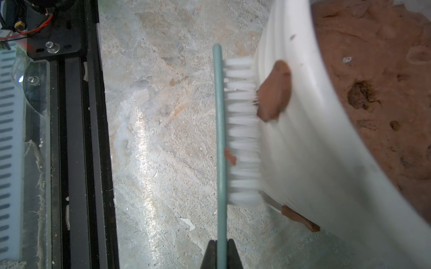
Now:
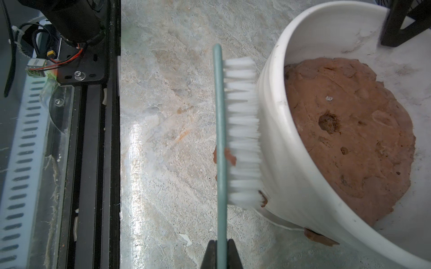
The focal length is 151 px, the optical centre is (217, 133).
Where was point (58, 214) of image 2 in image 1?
[47, 203]
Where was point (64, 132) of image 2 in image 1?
[43, 114]
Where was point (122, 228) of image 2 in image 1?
[118, 215]
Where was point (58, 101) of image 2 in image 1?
[32, 79]
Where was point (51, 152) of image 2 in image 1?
[31, 136]
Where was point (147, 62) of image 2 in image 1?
[130, 27]
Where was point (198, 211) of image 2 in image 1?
[200, 193]
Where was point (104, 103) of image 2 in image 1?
[85, 79]
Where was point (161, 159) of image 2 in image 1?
[155, 139]
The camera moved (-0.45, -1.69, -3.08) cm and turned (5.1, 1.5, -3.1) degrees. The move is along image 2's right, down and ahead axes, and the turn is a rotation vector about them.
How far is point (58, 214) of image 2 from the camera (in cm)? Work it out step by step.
Same point in image 1: (47, 203)
Lens distortion: small, but non-square pixels can throw off triangulation
Depth ≈ 20.3 cm
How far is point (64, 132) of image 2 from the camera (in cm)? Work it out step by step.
Same point in image 1: (43, 114)
Lens distortion: small
Corrected for the turn = (43, 114) rotated by (-5.1, -1.5, 3.1) degrees = (36, 117)
Disparity in x = 36 - 64 = -28 px
Pixels from centre = 36 - 217 = -181 px
Depth = (focal length * move right - pixels from centre * move ahead) / disparity = (151 * (-0.45) - (-181) * (-3.08)) / (-28) = (-67.95 - 557.48) / (-28) = -625.43 / (-28) = 22.3 cm
